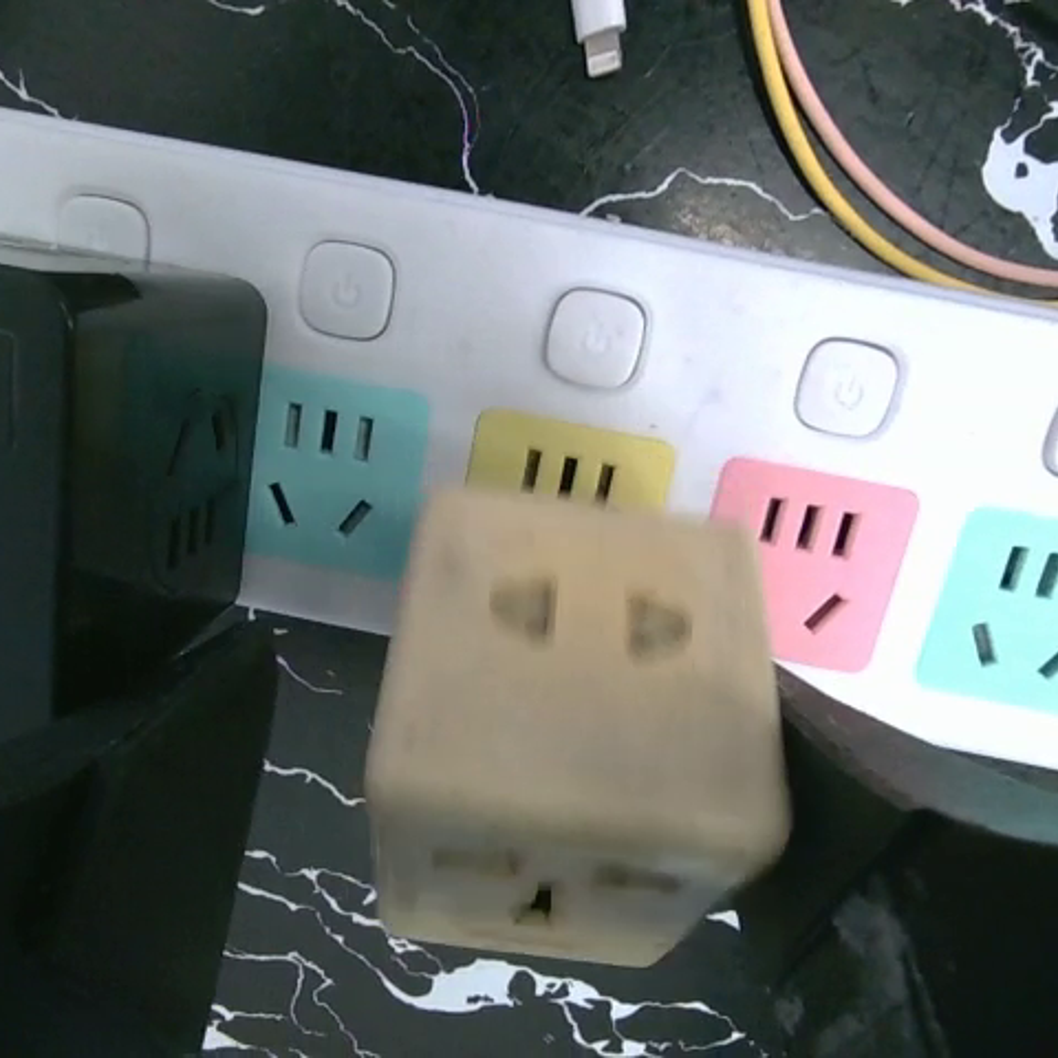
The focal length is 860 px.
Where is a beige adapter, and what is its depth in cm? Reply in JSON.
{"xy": [578, 781], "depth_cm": 9.6}
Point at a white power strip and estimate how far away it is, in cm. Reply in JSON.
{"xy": [975, 501], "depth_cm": 14.2}
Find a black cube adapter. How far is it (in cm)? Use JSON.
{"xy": [25, 417], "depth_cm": 9.0}
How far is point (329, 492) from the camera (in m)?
0.15
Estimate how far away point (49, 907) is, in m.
0.07
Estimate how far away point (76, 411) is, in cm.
9.1
